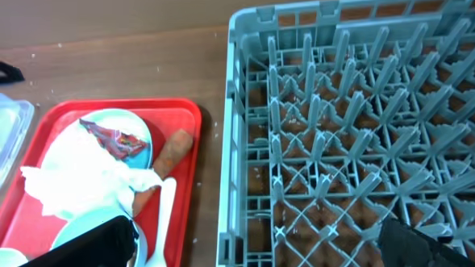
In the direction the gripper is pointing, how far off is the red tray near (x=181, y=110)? 35.4 cm.
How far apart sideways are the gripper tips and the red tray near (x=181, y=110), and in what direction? Left by 12.9 cm.
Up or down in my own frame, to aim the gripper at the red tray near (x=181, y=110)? Down.
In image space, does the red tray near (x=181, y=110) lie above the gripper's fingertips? Yes.
